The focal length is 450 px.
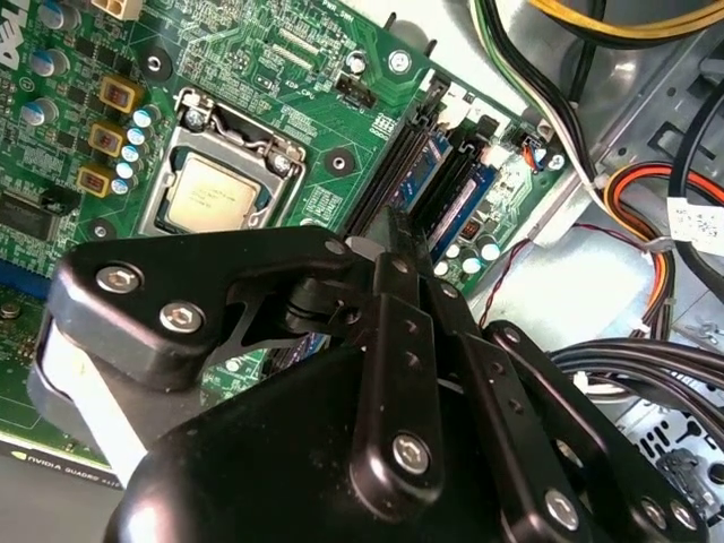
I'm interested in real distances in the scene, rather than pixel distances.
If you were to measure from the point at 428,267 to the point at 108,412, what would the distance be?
0.323 ft

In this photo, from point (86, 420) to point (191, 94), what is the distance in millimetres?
123

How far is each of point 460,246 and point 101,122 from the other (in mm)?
146

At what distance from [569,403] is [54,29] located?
196 millimetres

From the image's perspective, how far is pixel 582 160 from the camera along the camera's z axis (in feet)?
0.543

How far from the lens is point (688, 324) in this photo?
0.162 metres

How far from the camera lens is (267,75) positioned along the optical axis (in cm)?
15.9

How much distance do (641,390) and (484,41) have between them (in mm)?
133

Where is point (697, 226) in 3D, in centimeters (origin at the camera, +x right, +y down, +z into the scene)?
(8.8, -1.1, 11.5)

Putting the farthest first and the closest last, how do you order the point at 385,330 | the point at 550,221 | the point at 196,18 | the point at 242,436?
the point at 550,221
the point at 196,18
the point at 385,330
the point at 242,436

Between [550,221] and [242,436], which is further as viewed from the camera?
[550,221]

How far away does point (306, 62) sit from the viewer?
6.21 inches

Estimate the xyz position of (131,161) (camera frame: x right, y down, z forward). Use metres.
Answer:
(-0.087, -0.041, 0.169)

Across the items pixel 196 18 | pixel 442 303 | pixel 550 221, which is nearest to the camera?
pixel 442 303

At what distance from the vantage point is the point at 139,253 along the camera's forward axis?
83 millimetres

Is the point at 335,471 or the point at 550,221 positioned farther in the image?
the point at 550,221

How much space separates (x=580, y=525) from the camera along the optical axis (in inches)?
2.63

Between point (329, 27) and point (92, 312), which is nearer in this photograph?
point (92, 312)

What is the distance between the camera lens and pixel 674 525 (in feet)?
0.266

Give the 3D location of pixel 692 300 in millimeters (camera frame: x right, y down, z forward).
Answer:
(122, 12, 162)

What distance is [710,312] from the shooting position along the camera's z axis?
15.8 cm

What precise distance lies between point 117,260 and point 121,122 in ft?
0.365

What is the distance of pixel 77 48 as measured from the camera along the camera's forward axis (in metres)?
0.154
